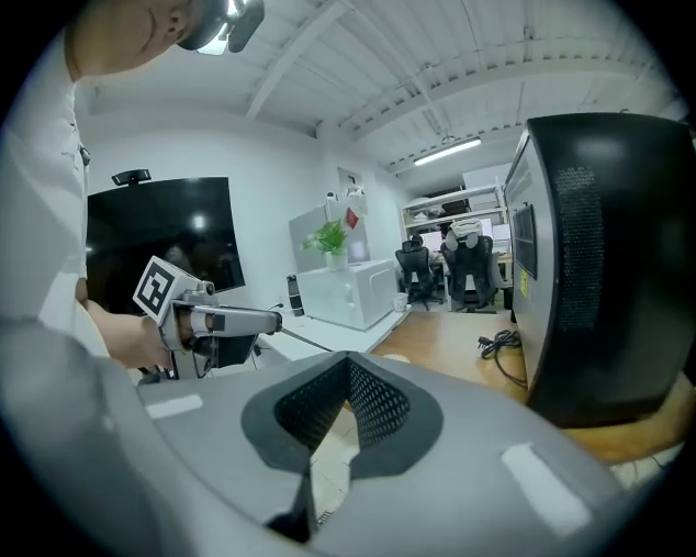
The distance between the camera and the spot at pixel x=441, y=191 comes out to 143.2 inches.
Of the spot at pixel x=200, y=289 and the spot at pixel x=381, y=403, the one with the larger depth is the spot at pixel x=200, y=289.
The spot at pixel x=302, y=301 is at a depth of 36.6 inches.
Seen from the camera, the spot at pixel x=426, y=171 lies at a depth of 124.2 inches.
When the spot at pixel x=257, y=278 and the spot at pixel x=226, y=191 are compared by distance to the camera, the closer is the spot at pixel x=226, y=191.
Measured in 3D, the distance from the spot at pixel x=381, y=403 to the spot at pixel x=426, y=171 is 170.3 inches.
